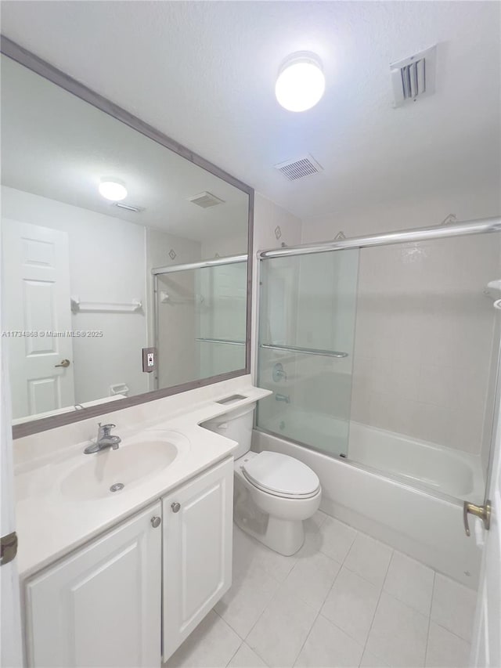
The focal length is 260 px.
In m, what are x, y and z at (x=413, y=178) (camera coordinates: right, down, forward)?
(1.10, -1.04, 1.75)

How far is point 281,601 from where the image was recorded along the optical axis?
4.20ft

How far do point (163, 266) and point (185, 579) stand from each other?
1.46 meters

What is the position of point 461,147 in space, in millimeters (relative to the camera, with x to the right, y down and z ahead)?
(1145, -1011, 1411)

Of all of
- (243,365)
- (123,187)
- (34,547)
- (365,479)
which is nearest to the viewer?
(34,547)

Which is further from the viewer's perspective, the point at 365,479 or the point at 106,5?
the point at 365,479

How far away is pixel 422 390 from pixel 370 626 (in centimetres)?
152

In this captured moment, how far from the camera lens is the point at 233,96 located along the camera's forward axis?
1115mm

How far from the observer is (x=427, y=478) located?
76.2 inches

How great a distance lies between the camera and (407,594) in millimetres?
1318

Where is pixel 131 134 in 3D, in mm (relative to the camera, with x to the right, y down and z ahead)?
(-577, -965, 1257)

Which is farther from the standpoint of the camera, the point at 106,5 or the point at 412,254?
the point at 412,254

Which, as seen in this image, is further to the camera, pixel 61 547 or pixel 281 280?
pixel 281 280

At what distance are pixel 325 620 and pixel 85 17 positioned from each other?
251 cm

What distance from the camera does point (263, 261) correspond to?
2104 mm

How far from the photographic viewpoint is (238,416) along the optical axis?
5.48ft

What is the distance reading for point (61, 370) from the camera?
1.13 metres

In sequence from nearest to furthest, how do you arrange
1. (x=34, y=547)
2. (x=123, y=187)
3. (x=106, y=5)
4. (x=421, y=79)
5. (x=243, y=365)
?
(x=34, y=547), (x=106, y=5), (x=421, y=79), (x=123, y=187), (x=243, y=365)

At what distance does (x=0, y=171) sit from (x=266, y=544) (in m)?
2.19

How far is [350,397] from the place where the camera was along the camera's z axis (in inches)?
79.0

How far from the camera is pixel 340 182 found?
72.1 inches

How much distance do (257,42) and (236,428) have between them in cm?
179

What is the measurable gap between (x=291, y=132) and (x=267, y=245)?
2.97ft
